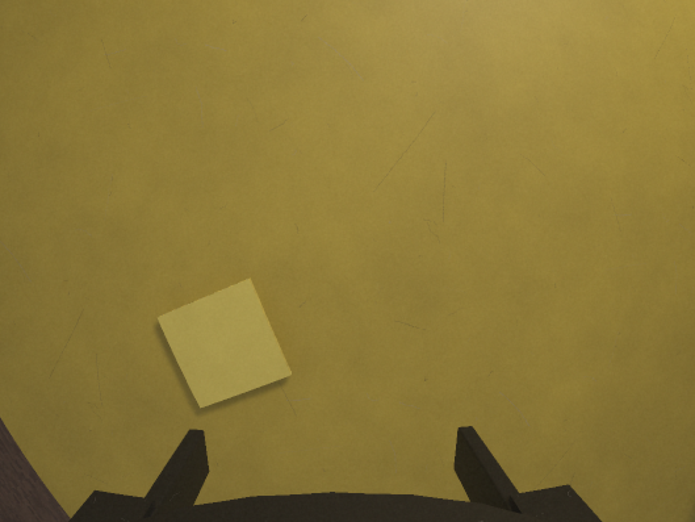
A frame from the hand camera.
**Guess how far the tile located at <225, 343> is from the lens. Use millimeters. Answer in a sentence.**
The tile located at <225, 343> appears at a camera distance of 203 mm.

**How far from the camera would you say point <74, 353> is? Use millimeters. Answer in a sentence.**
The range from the camera to point <74, 353> is 203 mm.

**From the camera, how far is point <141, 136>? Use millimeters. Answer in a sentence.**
The scene depth at point <141, 136> is 196 mm.

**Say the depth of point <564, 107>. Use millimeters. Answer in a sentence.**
The scene depth at point <564, 107> is 209 mm.

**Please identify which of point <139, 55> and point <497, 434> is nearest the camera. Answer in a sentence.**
For point <139, 55> versus point <497, 434>, closer to the camera is point <139, 55>.

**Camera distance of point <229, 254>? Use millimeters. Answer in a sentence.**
The camera sees point <229, 254> at a depth of 205 mm.

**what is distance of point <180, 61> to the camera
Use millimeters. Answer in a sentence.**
In this image, the depth of point <180, 61> is roughly 194 mm.

